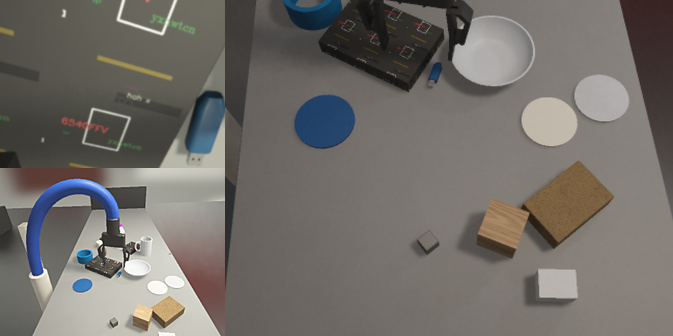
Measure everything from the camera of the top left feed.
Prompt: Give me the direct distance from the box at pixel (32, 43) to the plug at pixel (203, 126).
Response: roughly 8.8 cm

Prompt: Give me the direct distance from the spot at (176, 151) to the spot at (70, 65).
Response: roughly 9.1 cm

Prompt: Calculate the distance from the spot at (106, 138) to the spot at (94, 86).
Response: roughly 2.7 cm

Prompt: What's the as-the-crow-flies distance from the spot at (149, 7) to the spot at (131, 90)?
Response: roughly 3.1 cm

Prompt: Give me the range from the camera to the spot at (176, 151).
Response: roughly 15.5 cm

